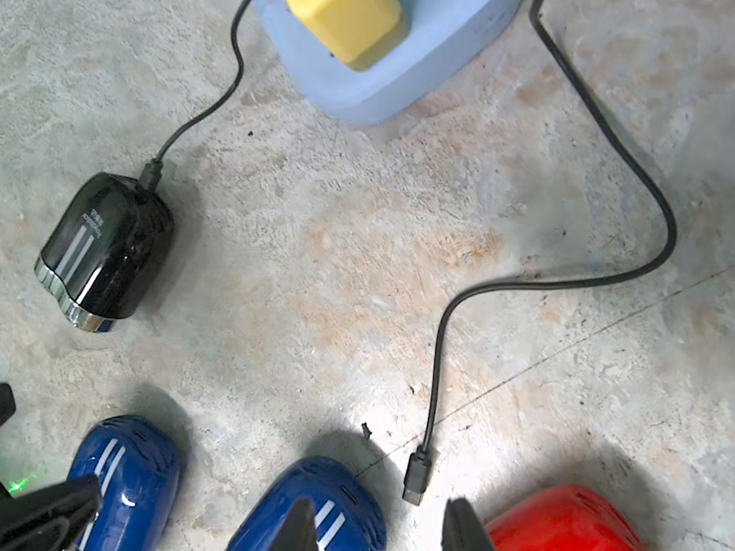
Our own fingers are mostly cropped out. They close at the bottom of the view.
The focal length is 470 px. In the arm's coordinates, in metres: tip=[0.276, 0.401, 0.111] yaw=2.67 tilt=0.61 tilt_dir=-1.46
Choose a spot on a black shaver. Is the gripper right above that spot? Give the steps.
Black shaver: at (102, 256)
Going straight down, the gripper lands at: (465, 404)
Offset right in the picture ≈ -0.165 m
Offset up in the picture ≈ 0.055 m
Picture right, in the arm's axes = (cos(yaw), sin(yaw)) = (cos(2.67), sin(2.67)) = (-0.891, 0.454)
Picture up, in the arm's axes = (-sin(yaw), cos(yaw)) = (-0.454, -0.891)
Move = offset right * picture right + offset up * picture up = -0.165 * (-0.891, 0.454) + 0.055 * (-0.454, -0.891) = (0.122, -0.124) m
New position = tip + move = (0.276, 0.401) + (0.122, -0.124) = (0.398, 0.277) m
Length of the move = sqrt(0.122^2 + (-0.124)^2) = 0.174 m
Lined up (within 0.02 m)? 0.174 >= 0.02, so no
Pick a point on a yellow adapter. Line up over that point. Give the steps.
Yellow adapter: at (344, 3)
Going straight down, the gripper lands at: (465, 404)
Offset right in the picture ≈ -0.023 m
Offset up in the picture ≈ 0.123 m
Picture right, in the arm's axes = (cos(yaw), sin(yaw)) = (cos(2.67), sin(2.67)) = (-0.891, 0.454)
Picture up, in the arm's axes = (-sin(yaw), cos(yaw)) = (-0.454, -0.891)
Move = offset right * picture right + offset up * picture up = -0.023 * (-0.891, 0.454) + 0.123 * (-0.454, -0.891) = (-0.035, -0.120) m
New position = tip + move = (0.276, 0.401) + (-0.035, -0.120) = (0.241, 0.281) m
Length of the move = sqrt((-0.035)^2 + (-0.120)^2) = 0.125 m
Lined up to begin with (within 0.02 m)? 0.125 >= 0.02, so no
